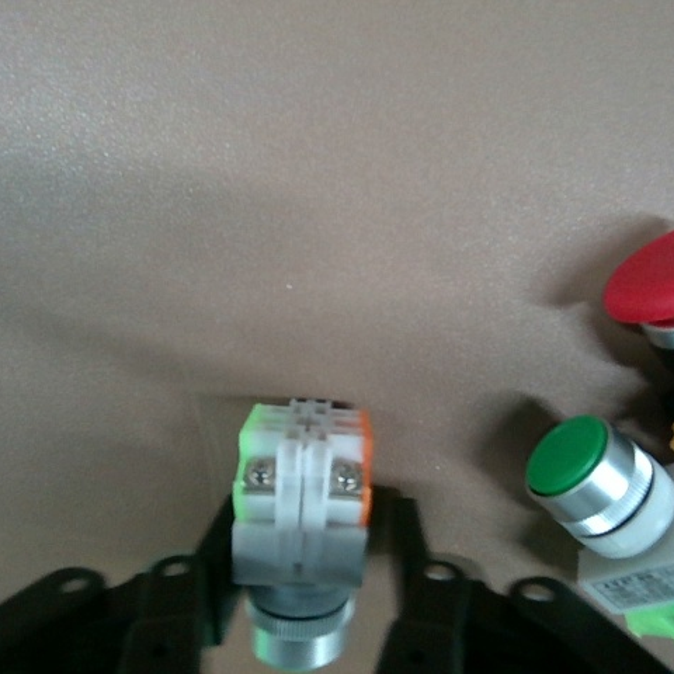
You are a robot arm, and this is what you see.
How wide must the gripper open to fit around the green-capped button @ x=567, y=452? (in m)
0.024 metres or so.
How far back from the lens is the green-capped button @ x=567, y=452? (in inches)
I'd say 5.2 inches.
